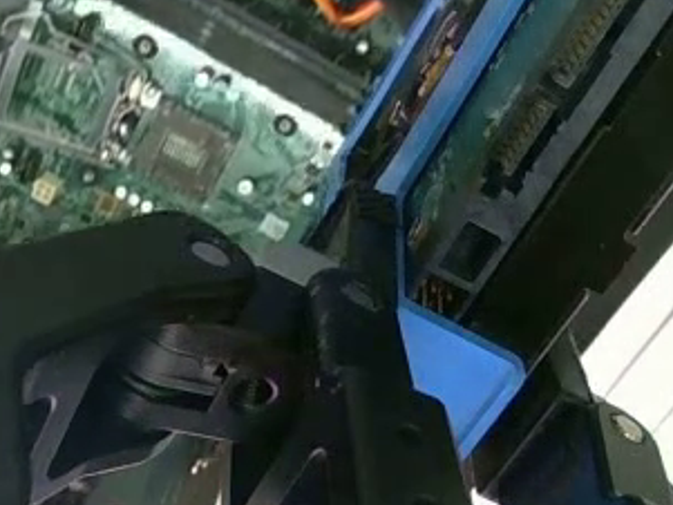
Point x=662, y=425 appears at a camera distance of 52 centimeters.
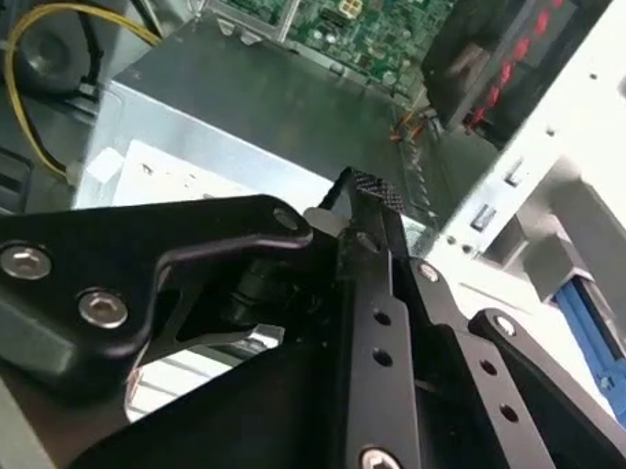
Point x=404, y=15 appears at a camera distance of 31 centimeters.
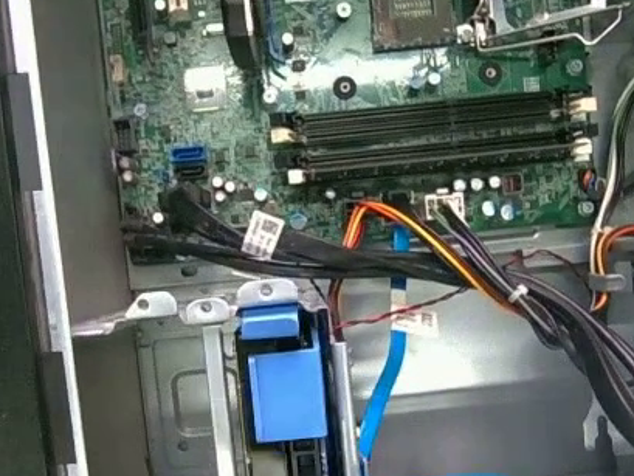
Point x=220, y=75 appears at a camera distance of 32 centimeters.
